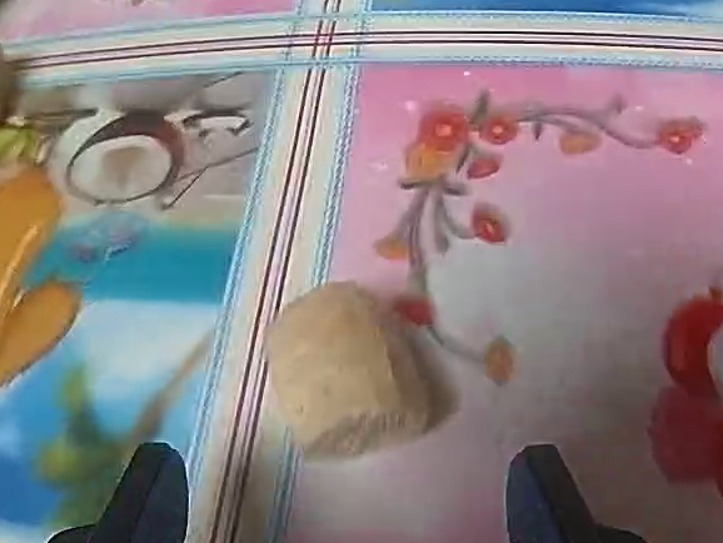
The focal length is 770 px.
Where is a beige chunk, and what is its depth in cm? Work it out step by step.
Position in the image: (347, 383)
Endpoints: (272, 406), (410, 341)
Size in the image = sqrt((410 - 272)^2 + (406 - 341)^2) = 153 px
Physical size ≈ 2.6 cm
Distance from the camera = focal length * physical size / size in the image = 770 * 2.6 / 153 = 13.1 cm
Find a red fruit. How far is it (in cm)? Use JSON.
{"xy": [688, 337], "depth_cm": 14.0}
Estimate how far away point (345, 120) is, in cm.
18.4
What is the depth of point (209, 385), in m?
0.152
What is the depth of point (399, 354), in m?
0.132
